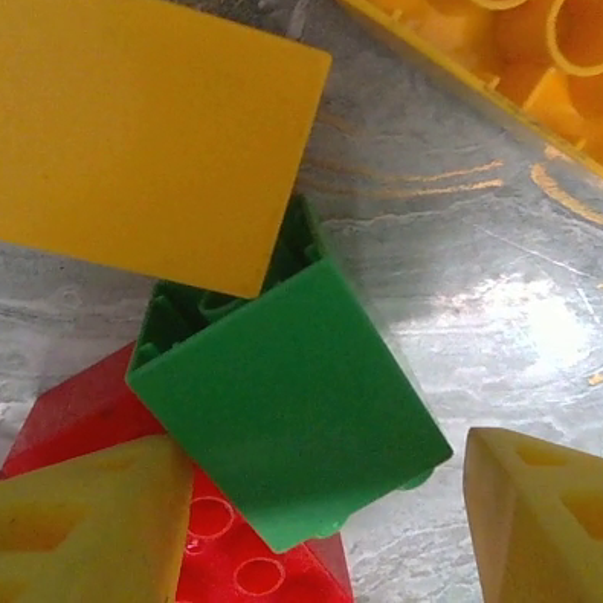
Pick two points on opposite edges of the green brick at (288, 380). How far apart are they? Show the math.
Physical span: about 3.1 cm
Edge pixels: (181, 443), (376, 329)
Span in pixels = sqrt((376 - 181)^2 + (443 - 329)^2) = 226 px
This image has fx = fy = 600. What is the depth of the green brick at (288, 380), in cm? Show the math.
Distance from the camera = focal length * physical span / span in pixels = 600 * 3.1 / 226 = 8.2 cm
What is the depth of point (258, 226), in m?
0.073
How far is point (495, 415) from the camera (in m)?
0.127
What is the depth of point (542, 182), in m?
0.110
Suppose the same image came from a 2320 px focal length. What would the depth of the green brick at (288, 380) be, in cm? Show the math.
Distance from the camera = focal length * physical span / span in pixels = 2320 * 3.1 / 226 = 31.8 cm
